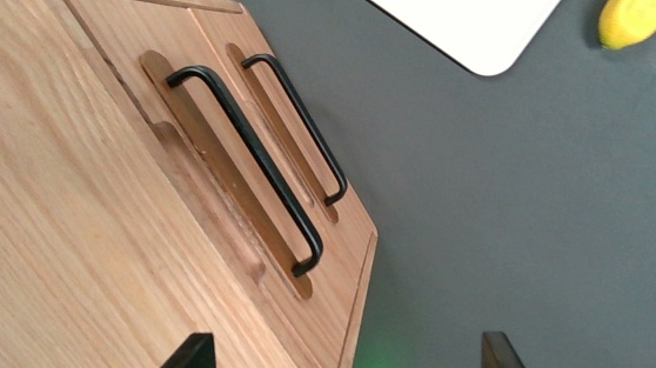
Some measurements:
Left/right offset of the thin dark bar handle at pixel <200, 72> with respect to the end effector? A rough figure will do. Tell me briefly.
Close to 10 centimetres to the left.
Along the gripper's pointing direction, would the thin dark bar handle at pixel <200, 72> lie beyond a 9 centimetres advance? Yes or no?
Yes
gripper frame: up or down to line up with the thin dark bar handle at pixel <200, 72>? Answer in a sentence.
Go up.
